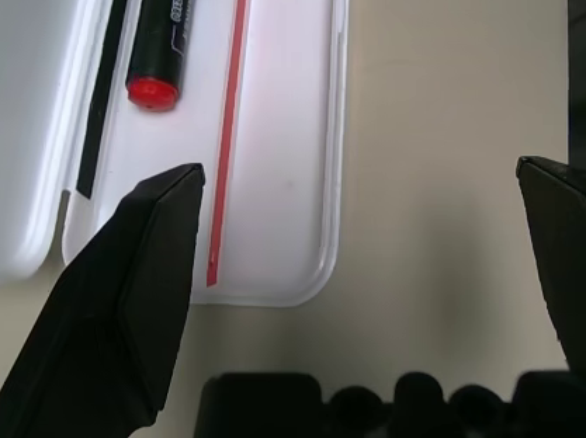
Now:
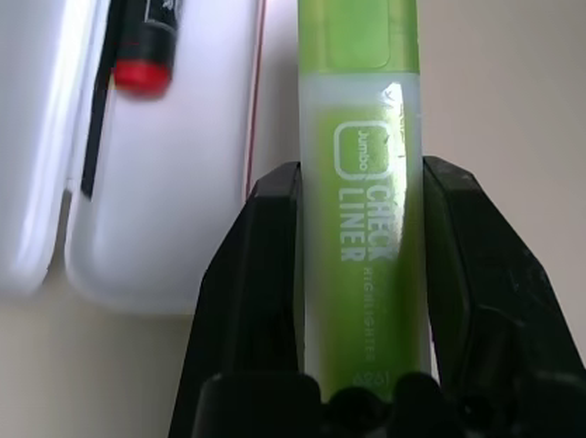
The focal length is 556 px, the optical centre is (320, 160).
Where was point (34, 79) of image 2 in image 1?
[38, 96]
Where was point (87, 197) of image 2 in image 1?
[86, 197]
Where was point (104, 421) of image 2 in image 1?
hidden
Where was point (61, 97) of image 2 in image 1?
[63, 112]
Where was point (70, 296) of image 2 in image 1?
hidden
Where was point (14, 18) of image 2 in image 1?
[18, 46]
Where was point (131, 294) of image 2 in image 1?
hidden
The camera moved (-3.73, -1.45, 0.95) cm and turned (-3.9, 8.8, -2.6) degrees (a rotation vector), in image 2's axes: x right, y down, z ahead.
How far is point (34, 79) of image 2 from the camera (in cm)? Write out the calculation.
Same point in image 1: (38, 96)
Lens distortion: small
Corrected for the turn = (38, 96) rotated by (3.9, -8.8, 2.6) degrees = (-79, 33)
Parallax in x = -79 - 34 = -113 px
Pixels from centre = -79 - 320 = -399 px
Depth = (focal length × move right - pixels from centre × move ahead) / parallax = (556 × (-3.73) - (-399) × 0.95) / (-113) = (-2073.88 - (-379.05)) / (-113) = -1694.83 / (-113) = 15.0 cm
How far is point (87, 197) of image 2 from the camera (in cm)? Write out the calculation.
Same point in image 1: (86, 197)
Lens distortion: small
Corrected for the turn = (86, 197) rotated by (3.9, -8.8, 2.6) degrees = (-23, 147)
Parallax in x = -23 - 87 = -110 px
Pixels from centre = -23 - 320 = -343 px
Depth = (focal length × move right - pixels from centre × move ahead) / parallax = (556 × (-3.73) - (-343) × 0.95) / (-110) = (-2073.88 - (-325.85)) / (-110) = -1748.03 / (-110) = 15.9 cm
